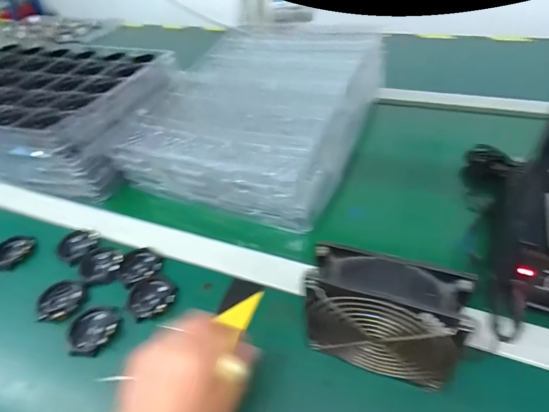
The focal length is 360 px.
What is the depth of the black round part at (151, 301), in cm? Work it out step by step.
Edges: (133, 316), (173, 282)
Real size ≈ 6.0 cm
Size in the image = √((173 − 133)² + (316 − 282)²) = 52 px
Distance = focal length × real size ÷ size in the image = 360 × 6.0 ÷ 52 = 41.5 cm
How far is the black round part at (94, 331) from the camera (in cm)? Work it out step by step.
Edges: (116, 307), (70, 354)
Real size ≈ 7.0 cm
Size in the image = √((116 − 70)² + (354 − 307)²) = 66 px
Distance = focal length × real size ÷ size in the image = 360 × 7.0 ÷ 66 = 38.2 cm
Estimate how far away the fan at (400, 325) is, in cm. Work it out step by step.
Edges: (304, 289), (474, 329)
Real size ≈ 14.3 cm
Size in the image = √((474 − 304)² + (329 − 289)²) = 175 px
Distance = focal length × real size ÷ size in the image = 360 × 14.3 ÷ 175 = 29.4 cm
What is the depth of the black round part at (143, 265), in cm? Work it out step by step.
Edges: (118, 279), (162, 256)
Real size ≈ 6.1 cm
Size in the image = √((162 − 118)² + (279 − 256)²) = 50 px
Distance = focal length × real size ÷ size in the image = 360 × 6.1 ÷ 50 = 43.9 cm
